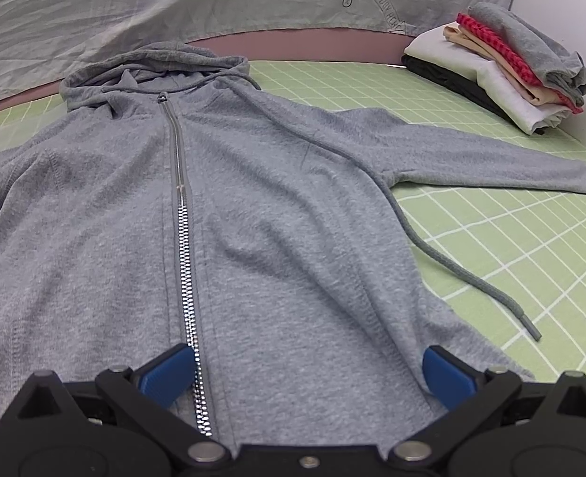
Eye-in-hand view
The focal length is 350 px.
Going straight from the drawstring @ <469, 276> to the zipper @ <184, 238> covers 18.2 cm.
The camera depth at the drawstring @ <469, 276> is 21.3 cm.
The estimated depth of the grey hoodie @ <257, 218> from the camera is 20.8 cm.
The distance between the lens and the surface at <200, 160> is 28.0 cm.
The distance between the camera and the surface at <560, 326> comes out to 18.8 cm.
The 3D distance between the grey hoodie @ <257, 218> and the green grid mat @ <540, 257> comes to 23.5 cm.
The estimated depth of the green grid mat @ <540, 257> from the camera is 24.5 cm.
